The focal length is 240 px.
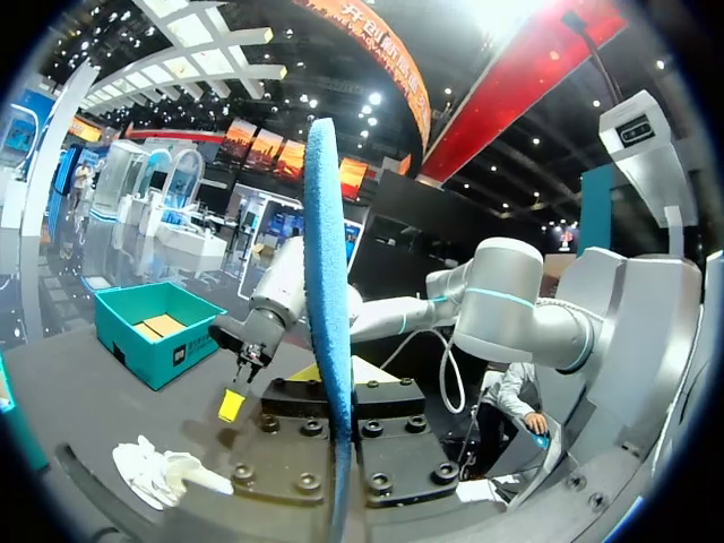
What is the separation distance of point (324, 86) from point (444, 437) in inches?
253.00

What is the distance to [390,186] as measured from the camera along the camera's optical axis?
7.376ft

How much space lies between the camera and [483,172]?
5466 mm

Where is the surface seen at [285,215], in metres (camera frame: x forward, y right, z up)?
(6.032, -1.801, 1.457)

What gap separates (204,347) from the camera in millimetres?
604

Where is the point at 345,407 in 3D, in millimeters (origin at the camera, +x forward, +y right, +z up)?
(74, -3, -48)

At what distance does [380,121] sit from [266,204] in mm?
3617

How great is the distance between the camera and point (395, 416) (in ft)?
0.239

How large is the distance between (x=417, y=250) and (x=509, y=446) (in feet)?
6.809

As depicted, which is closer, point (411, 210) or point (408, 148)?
point (411, 210)

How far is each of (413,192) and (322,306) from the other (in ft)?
7.835

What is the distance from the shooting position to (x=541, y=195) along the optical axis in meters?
4.977

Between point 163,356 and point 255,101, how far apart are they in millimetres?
6954

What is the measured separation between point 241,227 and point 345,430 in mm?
6451

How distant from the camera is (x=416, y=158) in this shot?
220.43 inches

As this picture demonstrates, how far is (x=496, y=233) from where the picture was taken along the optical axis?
2.264 meters

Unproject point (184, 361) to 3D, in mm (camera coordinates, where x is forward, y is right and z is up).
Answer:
(502, -463, -249)

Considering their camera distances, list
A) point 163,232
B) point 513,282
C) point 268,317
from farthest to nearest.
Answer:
point 163,232 > point 268,317 > point 513,282

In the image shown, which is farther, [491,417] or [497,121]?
[497,121]

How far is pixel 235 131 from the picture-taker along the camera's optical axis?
219.07 inches

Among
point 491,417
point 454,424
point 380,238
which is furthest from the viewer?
point 380,238

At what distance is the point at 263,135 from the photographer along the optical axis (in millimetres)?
5803

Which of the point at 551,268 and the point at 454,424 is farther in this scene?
the point at 551,268
